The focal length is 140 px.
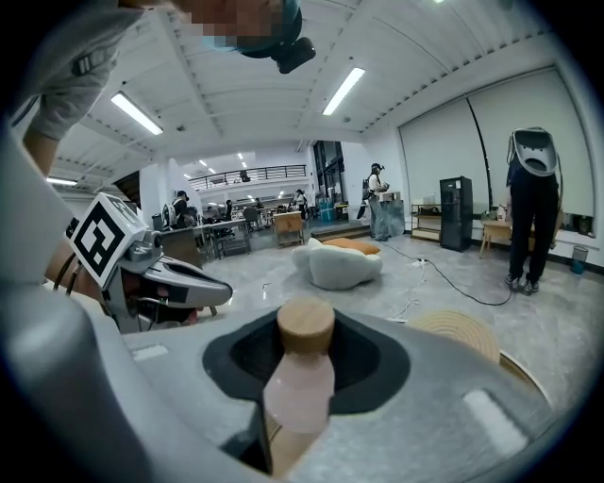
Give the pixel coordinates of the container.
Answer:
(300, 382)

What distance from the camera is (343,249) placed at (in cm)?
111.1

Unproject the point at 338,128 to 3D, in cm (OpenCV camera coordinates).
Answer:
(90.2, -301.7, 332.4)

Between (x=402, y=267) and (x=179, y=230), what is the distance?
213.6 centimetres

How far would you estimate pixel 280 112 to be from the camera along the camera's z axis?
242.4 cm

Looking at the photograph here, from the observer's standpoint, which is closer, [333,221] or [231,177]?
[333,221]

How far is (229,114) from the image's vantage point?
6.932ft

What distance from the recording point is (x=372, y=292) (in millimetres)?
1145

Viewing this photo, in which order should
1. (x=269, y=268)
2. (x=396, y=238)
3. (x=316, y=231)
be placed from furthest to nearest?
(x=316, y=231), (x=396, y=238), (x=269, y=268)

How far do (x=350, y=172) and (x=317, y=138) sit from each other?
185.8 centimetres

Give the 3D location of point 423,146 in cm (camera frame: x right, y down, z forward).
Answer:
(252.6, -196.4, 222.5)

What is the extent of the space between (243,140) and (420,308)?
430.7 cm

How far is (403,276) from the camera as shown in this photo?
4.159 ft

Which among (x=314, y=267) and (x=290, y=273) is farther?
(x=290, y=273)

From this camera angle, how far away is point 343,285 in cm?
121.1

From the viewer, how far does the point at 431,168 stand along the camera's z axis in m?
2.21

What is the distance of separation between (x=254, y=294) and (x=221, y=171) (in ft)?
24.03

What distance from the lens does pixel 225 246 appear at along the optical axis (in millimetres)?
3250
